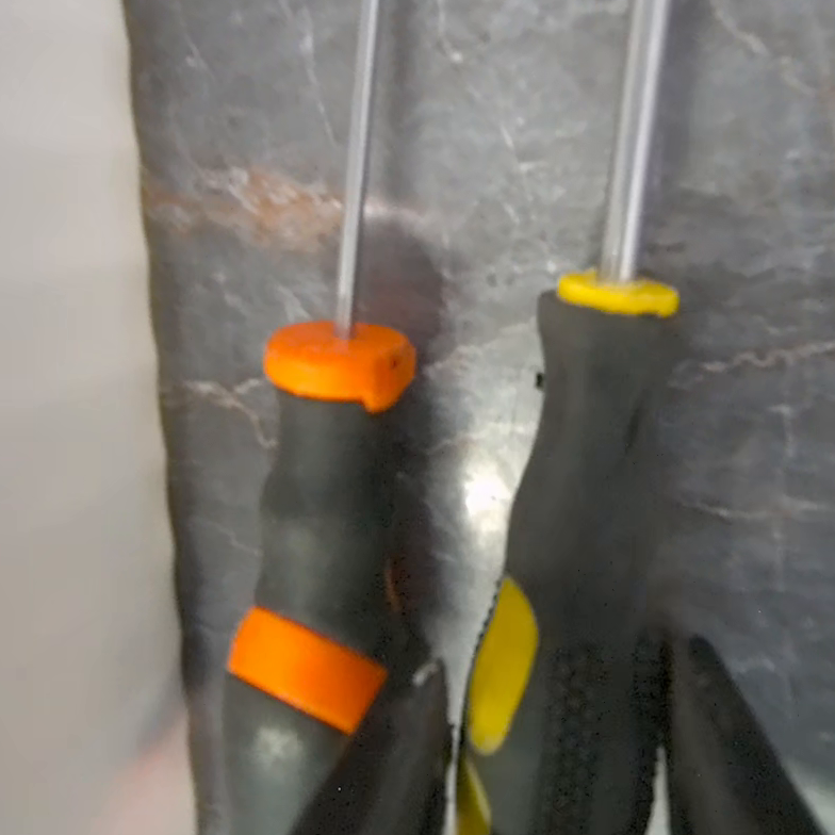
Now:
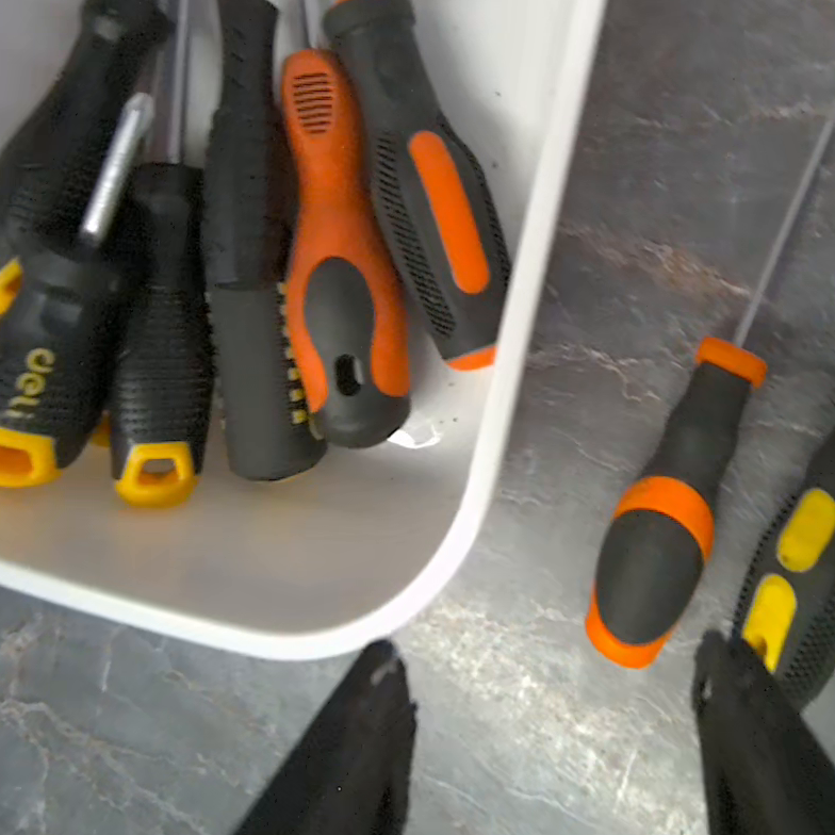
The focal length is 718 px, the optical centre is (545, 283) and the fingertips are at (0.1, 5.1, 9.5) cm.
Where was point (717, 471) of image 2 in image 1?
[359, 572]
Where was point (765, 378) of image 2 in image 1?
[424, 371]
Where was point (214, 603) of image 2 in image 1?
out of view
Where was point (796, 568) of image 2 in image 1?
[483, 747]
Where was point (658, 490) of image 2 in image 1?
[252, 639]
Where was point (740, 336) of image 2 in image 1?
[343, 311]
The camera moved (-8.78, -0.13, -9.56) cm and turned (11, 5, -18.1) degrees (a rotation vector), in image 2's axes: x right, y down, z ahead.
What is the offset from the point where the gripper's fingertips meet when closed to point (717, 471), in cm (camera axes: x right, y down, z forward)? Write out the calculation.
Match in image 1: (359, 572)
Lens distortion: small
Corrected for the turn = (359, 572) rotated by (-11, -5, 18.1) degrees = (154, 663)
Parallax in x = 154 − 717 = -563 px
Pixels from centre = 154 − 545 = -391 px
Depth = (focal length × move right − pixels from centre × move ahead) ÷ parallax = (718 × (-8.78) − (-391) × (-9.56)) ÷ (-563) = (-6304.04 − 3737.96) ÷ (-563) = -10042 ÷ (-563) = 17.8 cm
Right of the camera ≈ 4.3 cm
Down from the camera ≈ 4.4 cm
From the fingertips = (right, down, depth) − fingertips = (4.3, 4.4, 17.8) − (0.1, 5.1, 9.5) = (4.2, -0.7, 8.3) cm
Between the fingers? no
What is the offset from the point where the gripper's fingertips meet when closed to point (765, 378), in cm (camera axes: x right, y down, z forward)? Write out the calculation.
Match in image 1: (424, 371)
Lens distortion: small
Corrected for the turn = (424, 371) rotated by (-11, -5, 18.1) degrees = (308, 462)
Parallax in x = 308 − 765 = -457 px
Pixels from centre = 308 − 545 = -237 px
Depth = (focal length × move right − pixels from centre × move ahead) ÷ parallax = (718 × (-8.78) − (-237) × (-9.56)) ÷ (-457) = (-6304.04 − 2265.72) ÷ (-457) = -8569.76 ÷ (-457) = 18.8 cm
Right of the camera ≈ 5.7 cm
Down from the camera ≈ 2.3 cm
From the fingertips = (right, down, depth) − fingertips = (5.7, 2.3, 18.8) − (0.1, 5.1, 9.5) = (5.6, -2.8, 9.3) cm
Between the fingers? no
